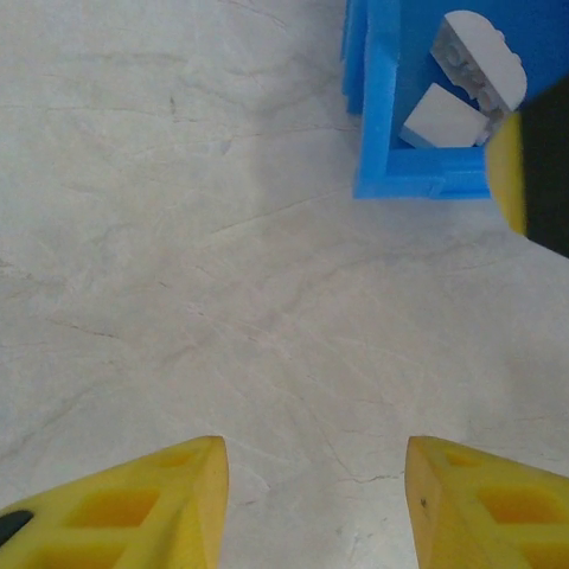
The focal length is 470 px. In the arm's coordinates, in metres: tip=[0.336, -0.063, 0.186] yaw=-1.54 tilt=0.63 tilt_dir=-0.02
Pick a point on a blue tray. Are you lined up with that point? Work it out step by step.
Blue tray: at (554, 34)
Spot straight below the gripper: (303, 401)
Error right in the image ≈ 0.155 m
Error up in the image ≈ 0.217 m
Image right, in the arm's axes = (cos(yaw), sin(yaw)) = (cos(-1.54), sin(-1.54)) = (0.031, -1.000)
Image up, in the arm's axes = (-sin(yaw), cos(yaw)) = (1.000, 0.031)
Move = error right × image right + error up × image up = 0.155 × (0.031, -1.000) + 0.217 × (1.000, 0.031) = (0.222, -0.148) m
New position = tip + move = (0.336, -0.063) + (0.222, -0.148) = (0.558, -0.211) m
Distance to move = √(0.222² + (-0.148)²) = 0.267 m
Lined up (within 0.02 m)? 0.267 ≥ 0.02, so no
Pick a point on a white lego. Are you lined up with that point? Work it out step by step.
White lego: at (470, 50)
Spot straight below the gripper: (303, 401)
Error right in the image ≈ 0.089 m
Error up in the image ≈ 0.183 m
Image right, in the arm's axes = (cos(yaw), sin(yaw)) = (cos(-1.54), sin(-1.54)) = (0.031, -1.000)
Image up, in the arm's axes = (-sin(yaw), cos(yaw)) = (1.000, 0.031)
Move = error right × image right + error up × image up = 0.089 × (0.031, -1.000) + 0.183 × (1.000, 0.031) = (0.186, -0.083) m
New position = tip + move = (0.336, -0.063) + (0.186, -0.083) = (0.522, -0.146) m
Distance to move = √(0.186² + (-0.083)²) = 0.204 m
Lined up (within 0.02 m)? 0.204 ≥ 0.02, so no
